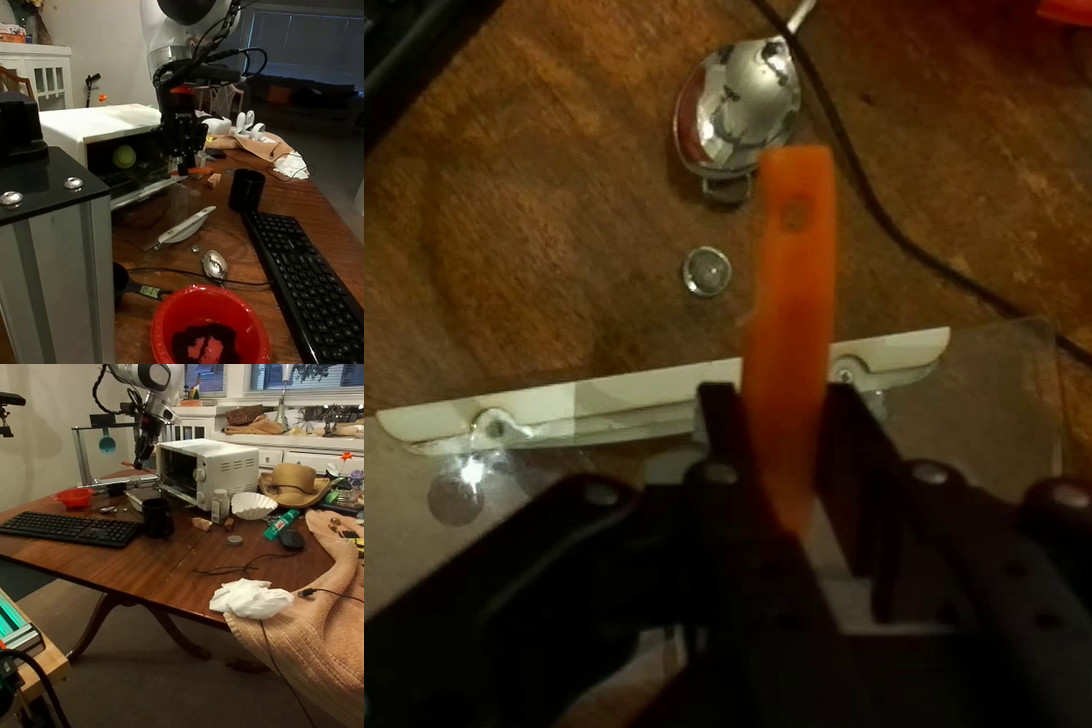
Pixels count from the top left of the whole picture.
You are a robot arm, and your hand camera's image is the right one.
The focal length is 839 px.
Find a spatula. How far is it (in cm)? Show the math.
Position in the image: (793, 314)
Opposite edges: (746, 336), (831, 343)
Apparent size = √((831 − 746)² + (343 − 336)²) = 85 px
Physical size ≈ 1.5 cm
Distance = focal length × physical size / apparent size = 839 × 1.5 / 85 = 14.8 cm
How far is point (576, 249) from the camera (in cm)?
32.1
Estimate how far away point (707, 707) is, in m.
0.085
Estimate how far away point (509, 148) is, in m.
0.322
